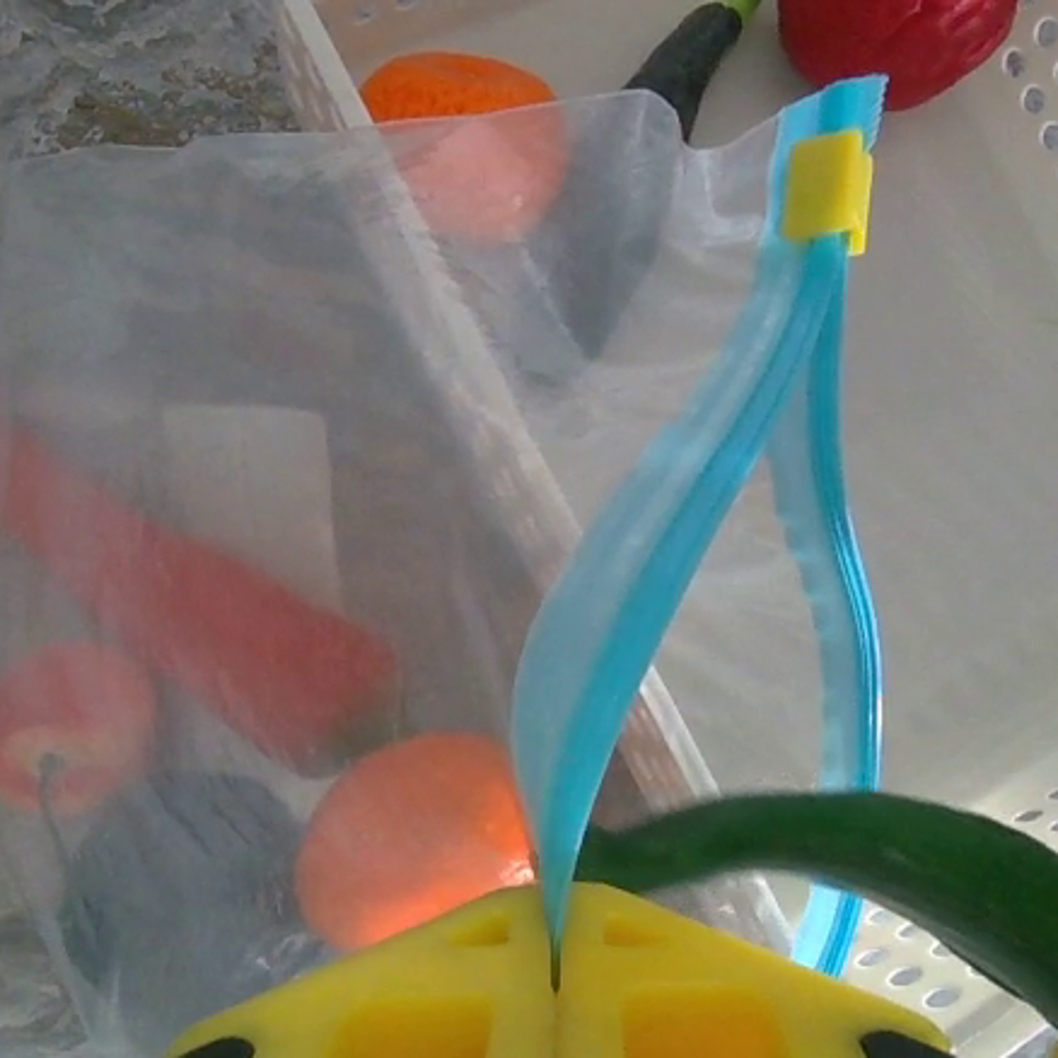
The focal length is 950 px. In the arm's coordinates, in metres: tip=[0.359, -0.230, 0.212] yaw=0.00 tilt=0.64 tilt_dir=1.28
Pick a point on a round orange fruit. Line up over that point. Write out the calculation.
Round orange fruit: pixel (416, 834)
Spot straight below the gripper: (428, 821)
Error right in the image ≈ -0.002 m
Error up in the image ≈ -0.003 m
Image right, in the arm's axes = (cos(yaw), sin(yaw)) = (cos(0.00), sin(0.00)) = (1.000, 0.000)
Image up, in the arm's axes = (-sin(yaw), cos(yaw)) = (0.000, 1.000)
Move = error right * image right + error up * image up = -0.002 * (1.000, 0.000) + (-0.003) * (0.000, 1.000) = (-0.002, -0.003) m
New position = tip + move = (0.359, -0.230) + (-0.002, -0.003) = (0.357, -0.233) m
Length of the move = sqrt((-0.002)^2 + (-0.003)^2) = 0.004 m
Lined up to begin with (within 0.02 m)? 0.004 < 0.02, so yes
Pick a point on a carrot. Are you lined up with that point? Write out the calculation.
Carrot: pixel (163, 580)
Spot straight below the gripper: (428, 821)
Error right in the image ≈ -0.072 m
Error up in the image ≈ 0.063 m
Image right, in the arm's axes = (cos(yaw), sin(yaw)) = (cos(0.00), sin(0.00)) = (1.000, 0.000)
Image up, in the arm's axes = (-sin(yaw), cos(yaw)) = (0.000, 1.000)
Move = error right * image right + error up * image up = -0.072 * (1.000, 0.000) + 0.063 * (0.000, 1.000) = (-0.072, 0.063) m
New position = tip + move = (0.359, -0.230) + (-0.072, 0.063) = (0.287, -0.167) m
Length of the move = sqrt((-0.072)^2 + 0.063^2) = 0.096 m
Lined up (within 0.02 m)? 0.096 >= 0.02, so no
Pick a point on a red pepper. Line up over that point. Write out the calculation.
Red pepper: pixel (899, 37)
Spot straight below the gripper: (428, 821)
Error right in the image ≈ 0.139 m
Error up in the image ≈ 0.231 m
Image right, in the arm's axes = (cos(yaw), sin(yaw)) = (cos(0.00), sin(0.00)) = (1.000, 0.000)
Image up, in the arm's axes = (-sin(yaw), cos(yaw)) = (0.000, 1.000)
Move = error right * image right + error up * image up = 0.139 * (1.000, 0.000) + 0.231 * (0.000, 1.000) = (0.139, 0.231) m
New position = tip + move = (0.359, -0.230) + (0.139, 0.231) = (0.498, 0.001) m
Length of the move = sqrt(0.139^2 + 0.231^2) = 0.270 m
Lined up to begin with (within 0.02 m)? 0.270 >= 0.02, so no
